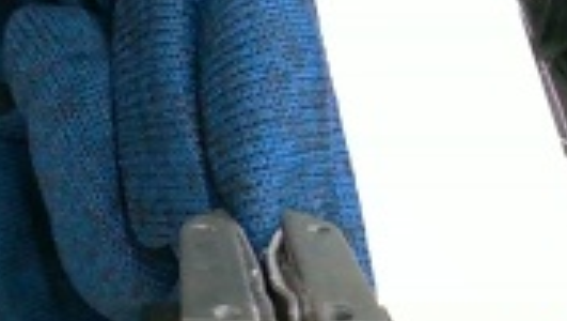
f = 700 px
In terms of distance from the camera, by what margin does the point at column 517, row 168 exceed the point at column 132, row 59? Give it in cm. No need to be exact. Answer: 30 cm.
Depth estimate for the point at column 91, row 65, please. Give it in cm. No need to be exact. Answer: 15 cm.
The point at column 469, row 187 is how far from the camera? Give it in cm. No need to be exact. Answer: 39 cm.
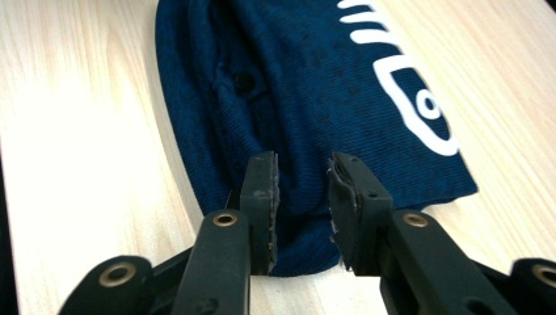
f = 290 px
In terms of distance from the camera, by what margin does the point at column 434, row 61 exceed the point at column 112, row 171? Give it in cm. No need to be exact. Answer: 11 cm.
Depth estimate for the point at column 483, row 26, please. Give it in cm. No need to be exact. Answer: 32 cm.
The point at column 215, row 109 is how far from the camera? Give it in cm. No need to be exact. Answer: 16 cm.
